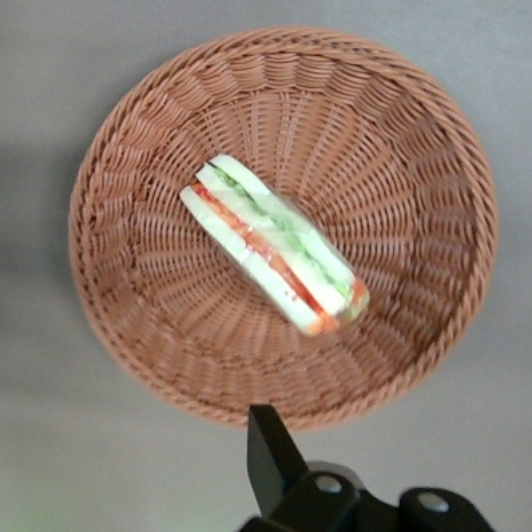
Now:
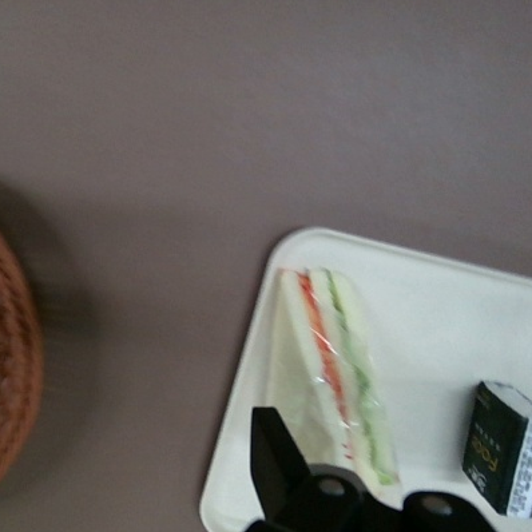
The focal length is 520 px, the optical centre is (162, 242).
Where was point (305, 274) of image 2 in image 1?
out of view
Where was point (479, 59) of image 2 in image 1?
out of view
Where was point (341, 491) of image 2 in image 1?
on the gripper
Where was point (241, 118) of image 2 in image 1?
out of view
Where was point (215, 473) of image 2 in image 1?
out of view
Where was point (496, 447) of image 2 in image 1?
out of view
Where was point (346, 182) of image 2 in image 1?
out of view
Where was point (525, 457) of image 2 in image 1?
out of view
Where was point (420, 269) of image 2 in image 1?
out of view
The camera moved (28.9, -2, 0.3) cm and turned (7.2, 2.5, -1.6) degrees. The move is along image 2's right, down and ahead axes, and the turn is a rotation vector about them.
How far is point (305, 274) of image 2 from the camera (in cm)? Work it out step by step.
Match in image 1: out of view, so can't triangulate
Estimated depth ≈ 37.5 cm
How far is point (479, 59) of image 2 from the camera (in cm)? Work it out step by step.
Match in image 1: out of view, so can't triangulate
Estimated depth ≈ 33.9 cm
